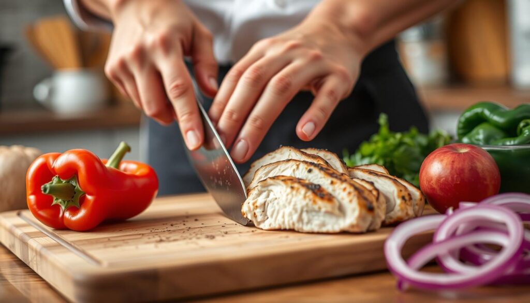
What distance separates the red bell pepper @ column 87, row 189 from the camera? Reply in plain English. Answer: I'd say 88.6 centimetres.
Which is nearer in depth, the fresh herb bunch or the red apple? Reply in plain English. Answer: The red apple, it seems.
What's the biggest dimension of the red bell pepper @ column 87, row 189? Reply in plain English. Answer: Roughly 11.9 centimetres at its longest.
Does the grilled chicken slice @ column 333, row 184 fit in 8.4 centimetres of space side to side? Answer yes or no. Answer: yes
Ignore everything else; how wide is the red bell pepper @ column 87, row 189? Reply in plain English. Answer: Probably around 7.1 centimetres.
